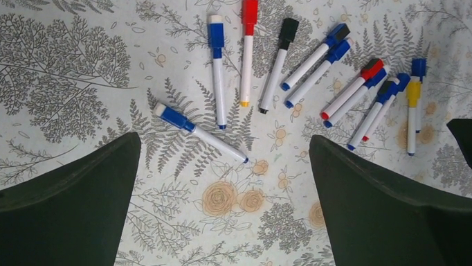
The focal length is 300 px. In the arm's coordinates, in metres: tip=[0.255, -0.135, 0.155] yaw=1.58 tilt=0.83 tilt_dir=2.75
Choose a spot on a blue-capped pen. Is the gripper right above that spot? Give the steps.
Blue-capped pen: pixel (162, 111)
Where the gripper would land: (169, 105)
Error right in the image ≈ -0.006 m
Error up in the image ≈ -0.006 m
Image right, in the arm's axes = (cos(yaw), sin(yaw)) = (cos(1.58), sin(1.58)) = (-0.009, 1.000)
Image up, in the arm's axes = (-sin(yaw), cos(yaw)) = (-1.000, -0.009)
Move = error right × image right + error up × image up = -0.006 × (-0.009, 1.000) + (-0.006) × (-1.000, -0.009) = (0.006, -0.006) m
New position = tip + move = (0.255, -0.135) + (0.006, -0.006) = (0.261, -0.141) m
Length of the move = √(0.006² + (-0.006)²) = 0.008 m
Lined up (within 0.02 m)? 0.008 < 0.02, so yes
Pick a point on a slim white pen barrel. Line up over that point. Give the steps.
Slim white pen barrel: pixel (199, 132)
Where the gripper would land: (169, 105)
Error right in the image ≈ 0.029 m
Error up in the image ≈ -0.028 m
Image right, in the arm's axes = (cos(yaw), sin(yaw)) = (cos(1.58), sin(1.58)) = (-0.009, 1.000)
Image up, in the arm's axes = (-sin(yaw), cos(yaw)) = (-1.000, -0.009)
Move = error right × image right + error up × image up = 0.029 × (-0.009, 1.000) + (-0.028) × (-1.000, -0.009) = (0.028, 0.029) m
New position = tip + move = (0.255, -0.135) + (0.028, 0.029) = (0.283, -0.106) m
Length of the move = √(0.028² + 0.029²) = 0.040 m
Lined up before the move (within 0.02 m)? 0.040 ≥ 0.02, so no
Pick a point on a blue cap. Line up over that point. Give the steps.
Blue cap: pixel (340, 49)
Where the gripper would land: (169, 105)
Error right in the image ≈ 0.196 m
Error up in the image ≈ 0.055 m
Image right, in the arm's axes = (cos(yaw), sin(yaw)) = (cos(1.58), sin(1.58)) = (-0.009, 1.000)
Image up, in the arm's axes = (-sin(yaw), cos(yaw)) = (-1.000, -0.009)
Move = error right × image right + error up × image up = 0.196 × (-0.009, 1.000) + 0.055 × (-1.000, -0.009) = (-0.057, 0.196) m
New position = tip + move = (0.255, -0.135) + (-0.057, 0.196) = (0.198, 0.061) m
Length of the move = √((-0.057)² + 0.196²) = 0.204 m
Lined up before the move (within 0.02 m)? 0.204 ≥ 0.02, so no
